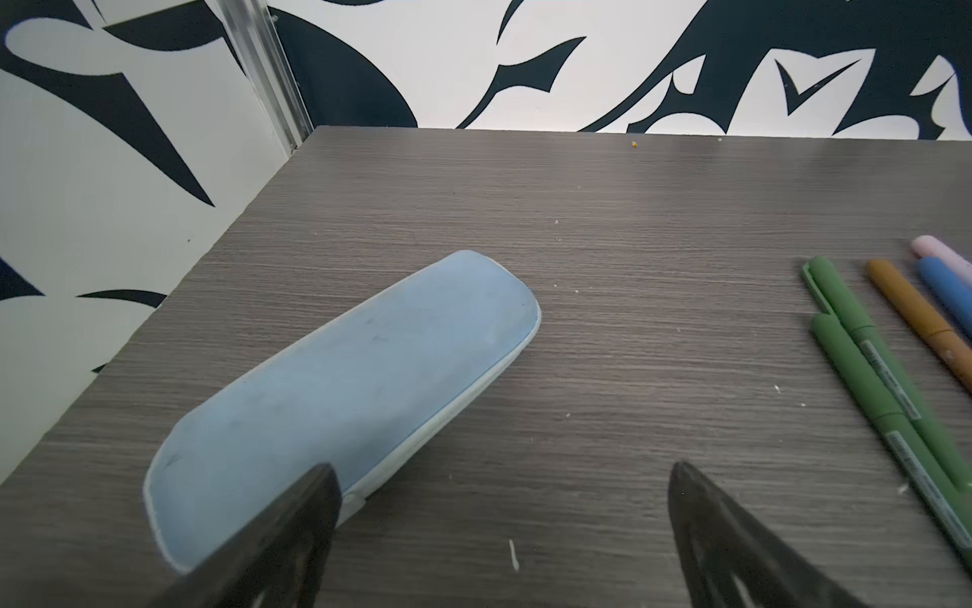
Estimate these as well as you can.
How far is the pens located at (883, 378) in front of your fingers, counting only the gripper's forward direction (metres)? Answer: ~0.082 m
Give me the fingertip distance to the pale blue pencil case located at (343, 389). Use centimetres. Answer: ~8.4 cm
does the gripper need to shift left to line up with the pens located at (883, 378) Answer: no
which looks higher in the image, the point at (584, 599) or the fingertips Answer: the fingertips
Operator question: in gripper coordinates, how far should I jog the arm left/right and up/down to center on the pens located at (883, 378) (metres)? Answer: right 0.212 m, down 0.035 m
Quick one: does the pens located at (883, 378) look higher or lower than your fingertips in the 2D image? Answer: higher
